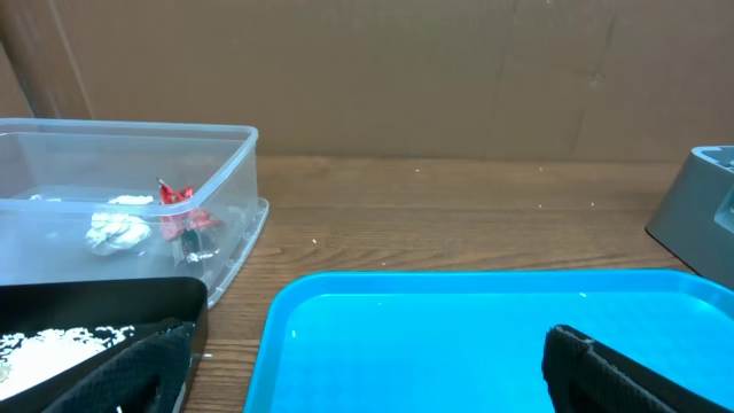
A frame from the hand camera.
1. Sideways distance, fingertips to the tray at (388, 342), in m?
About 0.016 m to the right, I think.
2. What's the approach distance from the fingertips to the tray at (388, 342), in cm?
Close to 14.6 cm.
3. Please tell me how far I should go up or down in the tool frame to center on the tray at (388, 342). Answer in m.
The gripper should go 0.153 m down.
